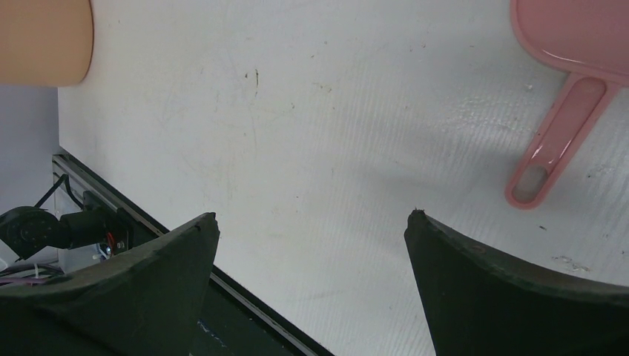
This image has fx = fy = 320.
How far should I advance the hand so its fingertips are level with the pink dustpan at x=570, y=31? 0.091 m.
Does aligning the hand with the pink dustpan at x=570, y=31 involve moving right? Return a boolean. True
